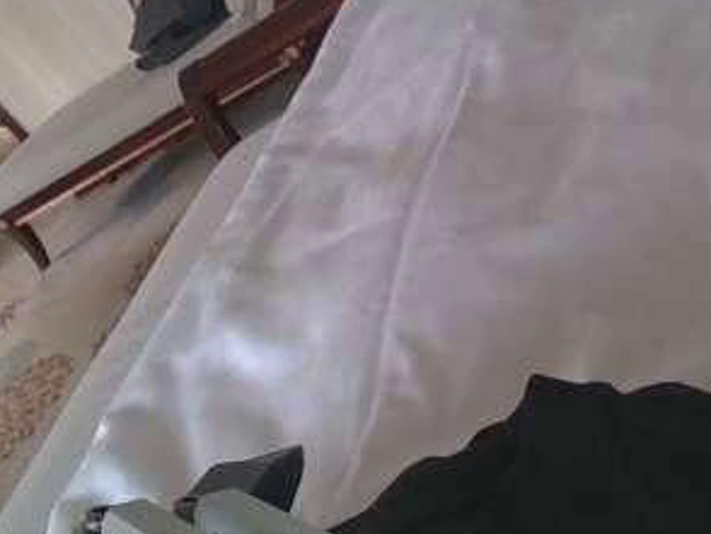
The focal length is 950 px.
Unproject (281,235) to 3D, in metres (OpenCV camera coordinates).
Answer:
(-0.053, -0.024, 0.721)

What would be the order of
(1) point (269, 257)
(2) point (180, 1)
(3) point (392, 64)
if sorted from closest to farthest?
(1) point (269, 257) → (3) point (392, 64) → (2) point (180, 1)

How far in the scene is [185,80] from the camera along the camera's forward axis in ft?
5.919

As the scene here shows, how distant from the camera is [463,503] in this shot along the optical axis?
12.06 inches

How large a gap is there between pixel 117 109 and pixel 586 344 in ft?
10.463

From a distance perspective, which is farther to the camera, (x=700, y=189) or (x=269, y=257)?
(x=269, y=257)

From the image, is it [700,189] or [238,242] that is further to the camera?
[238,242]

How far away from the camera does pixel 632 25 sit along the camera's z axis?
602mm

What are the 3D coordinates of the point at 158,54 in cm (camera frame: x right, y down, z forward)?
(-66.9, -73.6, 336.9)

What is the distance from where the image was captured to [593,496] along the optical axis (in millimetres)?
272

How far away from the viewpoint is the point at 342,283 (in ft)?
1.876

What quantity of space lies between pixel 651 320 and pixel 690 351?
32 millimetres

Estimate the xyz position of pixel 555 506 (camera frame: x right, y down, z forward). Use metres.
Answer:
(0.060, 0.072, 0.280)

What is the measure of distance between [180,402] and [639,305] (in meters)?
0.324

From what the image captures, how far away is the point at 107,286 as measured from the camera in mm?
3220

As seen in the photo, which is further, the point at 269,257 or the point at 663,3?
the point at 269,257

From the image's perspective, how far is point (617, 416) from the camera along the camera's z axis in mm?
282

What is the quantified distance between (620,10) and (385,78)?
27.5 centimetres

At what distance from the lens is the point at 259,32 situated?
172.0 centimetres

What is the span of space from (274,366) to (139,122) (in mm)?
2965

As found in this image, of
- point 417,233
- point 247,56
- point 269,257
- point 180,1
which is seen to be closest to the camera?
point 417,233

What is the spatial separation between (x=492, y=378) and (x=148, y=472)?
0.242 m

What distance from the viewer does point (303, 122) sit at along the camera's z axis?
0.962 meters
